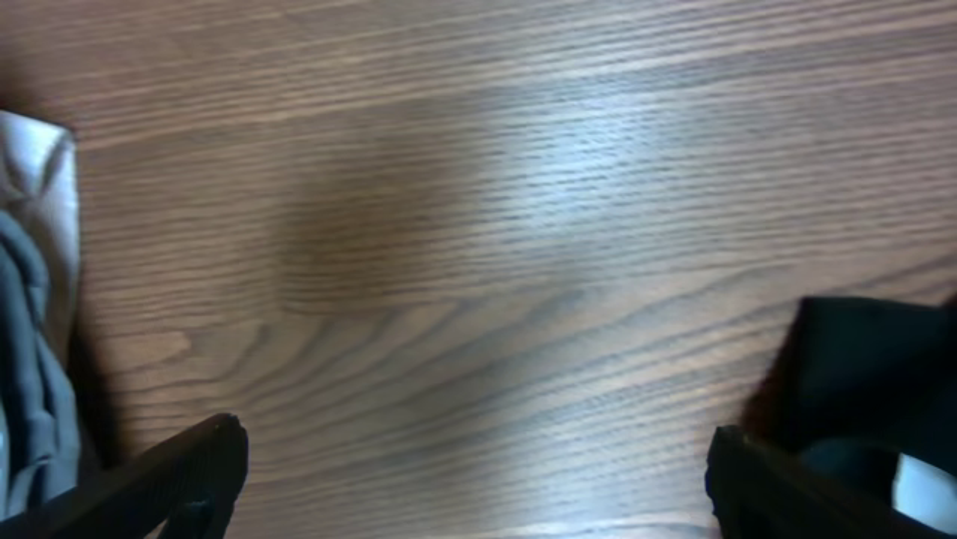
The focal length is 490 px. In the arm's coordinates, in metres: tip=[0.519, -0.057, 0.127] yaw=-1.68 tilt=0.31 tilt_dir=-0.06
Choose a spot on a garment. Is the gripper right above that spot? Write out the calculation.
Garment: pixel (862, 404)
Spot straight below the gripper: (482, 303)
Error right in the image ≈ 0.172 m
Error up in the image ≈ -0.042 m
Image right, in the arm's axes = (cos(yaw), sin(yaw)) = (cos(-1.68), sin(-1.68)) = (-0.109, -0.994)
Image up, in the arm's axes = (-sin(yaw), cos(yaw)) = (0.994, -0.109)
Move = error right * image right + error up * image up = 0.172 * (-0.109, -0.994) + (-0.042) * (0.994, -0.109) = (-0.060, -0.166) m
New position = tip + move = (0.519, -0.057) + (-0.060, -0.166) = (0.459, -0.223) m
Length of the move = sqrt((-0.060)^2 + (-0.166)^2) = 0.177 m
Lined up (within 0.02 m)? 0.177 >= 0.02, so no
